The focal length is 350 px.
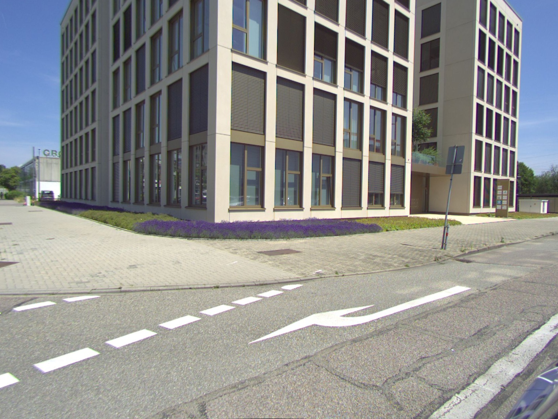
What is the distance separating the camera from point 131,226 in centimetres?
1346

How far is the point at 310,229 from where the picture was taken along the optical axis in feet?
45.1

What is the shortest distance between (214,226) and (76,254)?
478cm

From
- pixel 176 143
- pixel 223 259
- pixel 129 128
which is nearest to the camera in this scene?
pixel 223 259

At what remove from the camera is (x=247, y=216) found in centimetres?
1648

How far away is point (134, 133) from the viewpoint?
76.8ft

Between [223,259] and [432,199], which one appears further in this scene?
[432,199]

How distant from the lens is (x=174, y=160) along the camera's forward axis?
19900 millimetres

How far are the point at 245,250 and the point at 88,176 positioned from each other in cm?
2939

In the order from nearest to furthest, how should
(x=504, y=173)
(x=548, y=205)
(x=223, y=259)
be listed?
(x=223, y=259) → (x=504, y=173) → (x=548, y=205)

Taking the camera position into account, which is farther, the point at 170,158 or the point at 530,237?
the point at 170,158

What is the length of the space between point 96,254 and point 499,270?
398 inches

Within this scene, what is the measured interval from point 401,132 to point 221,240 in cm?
1968

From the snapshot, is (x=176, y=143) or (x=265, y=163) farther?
(x=176, y=143)

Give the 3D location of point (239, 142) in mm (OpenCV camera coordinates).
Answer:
(-1852, -3026, 16249)

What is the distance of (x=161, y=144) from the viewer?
19728mm

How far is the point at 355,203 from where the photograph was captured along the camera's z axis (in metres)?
22.1

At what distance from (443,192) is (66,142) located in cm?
4376

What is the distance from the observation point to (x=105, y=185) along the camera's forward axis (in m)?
31.2

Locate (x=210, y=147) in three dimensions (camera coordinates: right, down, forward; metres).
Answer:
(-3.12, -2.69, 15.58)

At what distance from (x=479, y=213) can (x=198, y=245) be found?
106ft

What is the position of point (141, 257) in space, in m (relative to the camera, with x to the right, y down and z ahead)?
(-3.50, 1.18, 8.73)

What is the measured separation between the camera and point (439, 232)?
1741 cm
